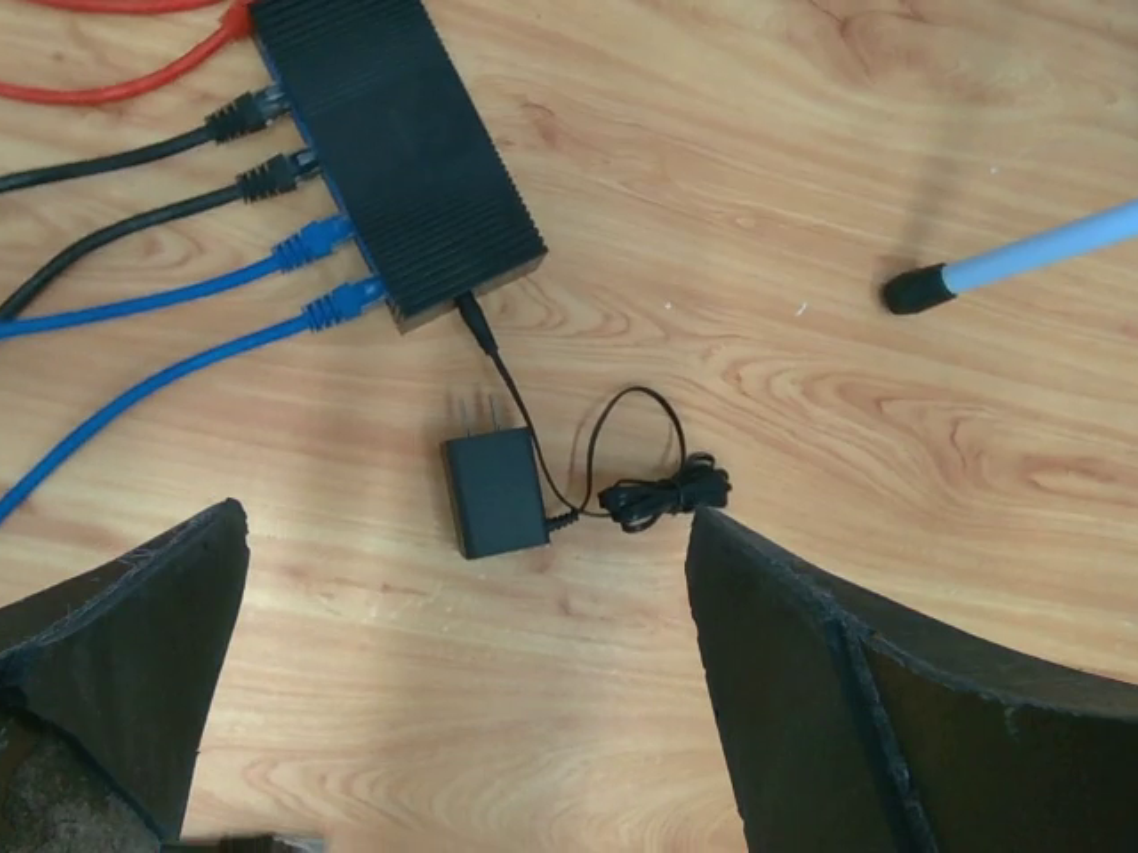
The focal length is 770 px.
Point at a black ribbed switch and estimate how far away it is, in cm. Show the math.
Pixel: (360, 63)
Opposite edges: (323, 171), (469, 98)
Apparent size = √((469 - 323)² + (171 - 98)²) = 163 px
True size ≈ 6.6 cm
Distance from the camera = focal length × true size / apparent size = 770 × 6.6 / 163 = 31.2 cm
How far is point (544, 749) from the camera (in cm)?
32.6
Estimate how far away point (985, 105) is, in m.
0.371
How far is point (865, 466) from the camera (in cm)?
35.3
